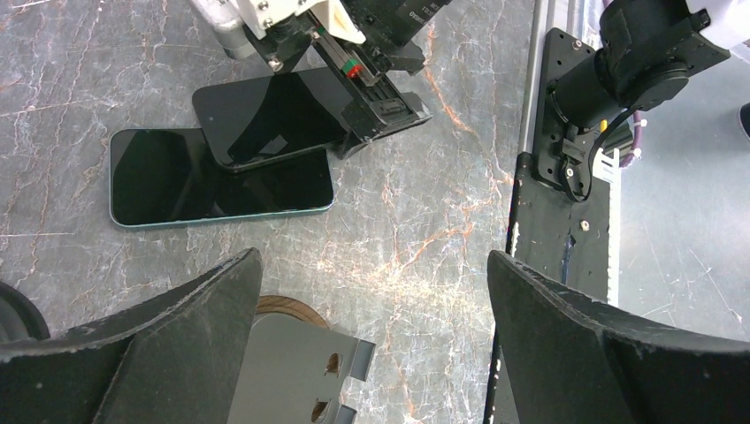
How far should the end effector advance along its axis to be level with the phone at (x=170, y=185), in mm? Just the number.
99
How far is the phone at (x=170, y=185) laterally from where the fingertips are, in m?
left 0.141
